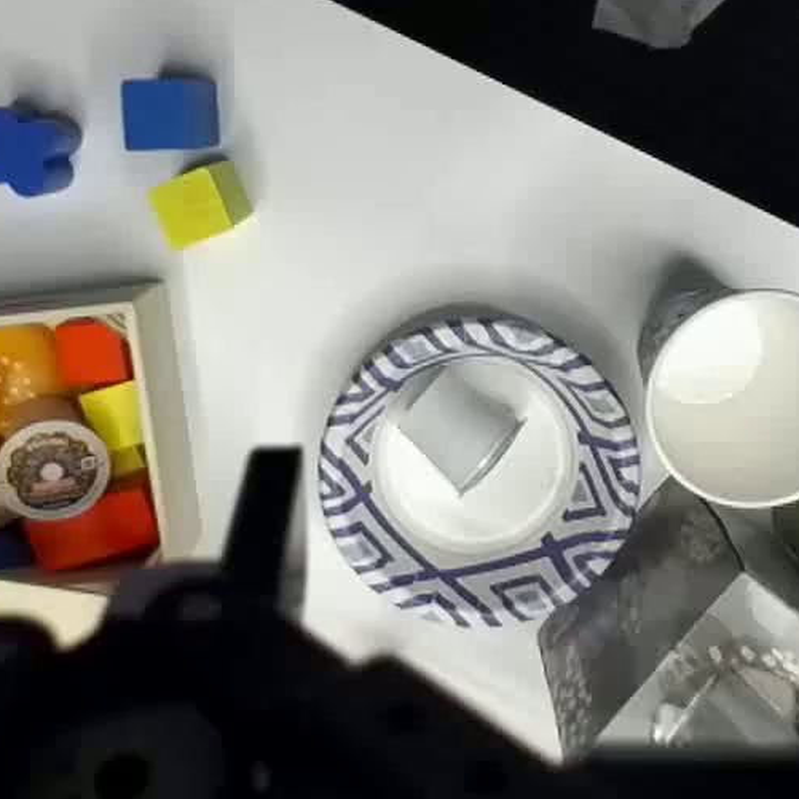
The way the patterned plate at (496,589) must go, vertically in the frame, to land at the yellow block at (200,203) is up.
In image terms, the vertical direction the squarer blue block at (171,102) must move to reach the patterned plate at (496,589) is down.
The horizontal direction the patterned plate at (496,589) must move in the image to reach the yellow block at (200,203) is left.
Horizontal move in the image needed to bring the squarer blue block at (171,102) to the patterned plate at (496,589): right.
